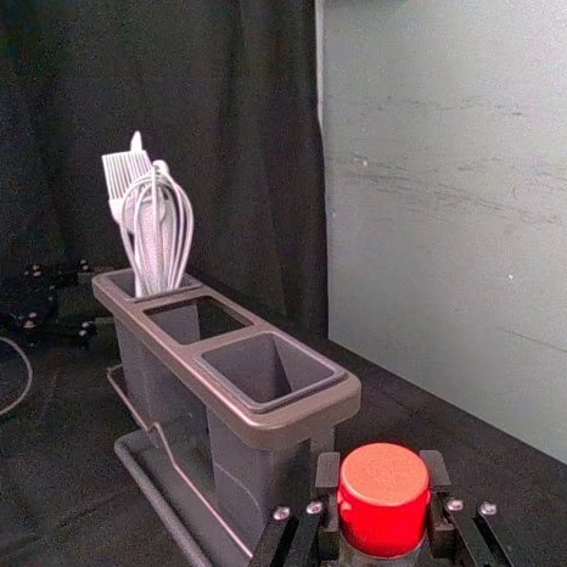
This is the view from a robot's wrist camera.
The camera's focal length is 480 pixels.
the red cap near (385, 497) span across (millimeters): 27
